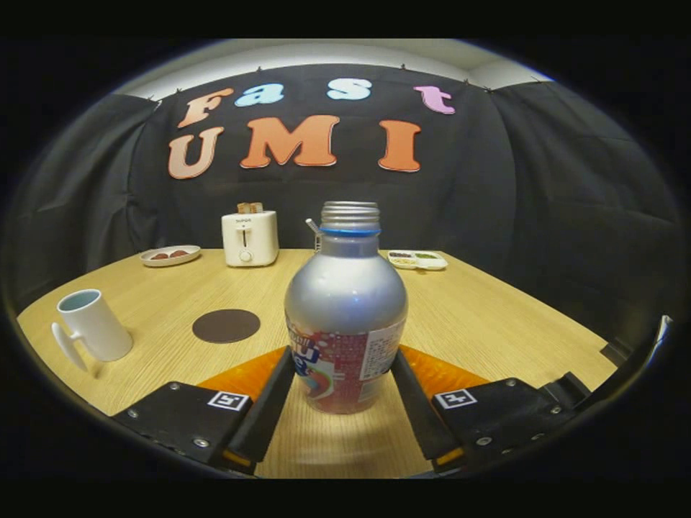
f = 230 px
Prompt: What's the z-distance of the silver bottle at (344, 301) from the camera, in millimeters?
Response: around 102 mm

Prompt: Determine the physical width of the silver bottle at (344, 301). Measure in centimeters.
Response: around 6.2 cm

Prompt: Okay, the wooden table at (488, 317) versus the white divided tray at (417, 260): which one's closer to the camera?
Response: the wooden table

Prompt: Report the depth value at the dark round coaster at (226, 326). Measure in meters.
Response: around 0.283 m

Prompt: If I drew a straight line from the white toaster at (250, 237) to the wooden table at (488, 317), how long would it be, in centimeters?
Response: around 52.7 cm

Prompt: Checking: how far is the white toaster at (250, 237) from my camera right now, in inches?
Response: around 20.8 in

